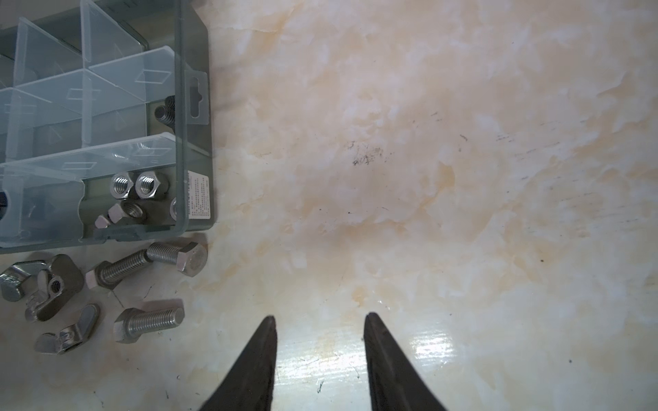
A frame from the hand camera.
Say the depth of the spot at (431,256). Round it. 18 cm
Tell me the distance from the viewpoint to the spot at (281,207). Round it. 21 cm
Range to the short black bolt at (166,112)? Round it. 20 cm
does the spot at (231,81) sit closer to the lens than the spot at (486,136) does
(yes/no) no
